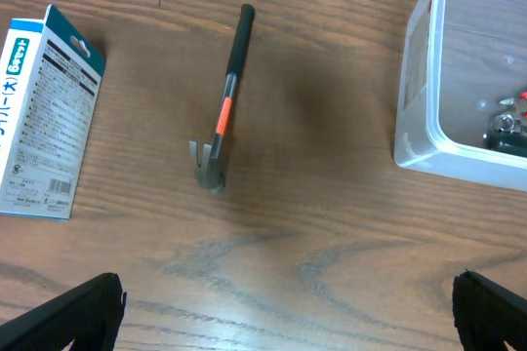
If we only count the gripper's forward direction, how far is the black-and-yellow screwdriver from the fingertips in centimeters? Roughly is fine.
22
If we only count the gripper's forward direction, how far is the box at (52, 64) from the fingertips in centimeters? Roughly is fine.
17
which direction should the robot hand go, and how much, to face the box at (52, 64) straight on
In centimeters, please. Roughly is fine. Use signs: + is right and up.
[-18, 4]
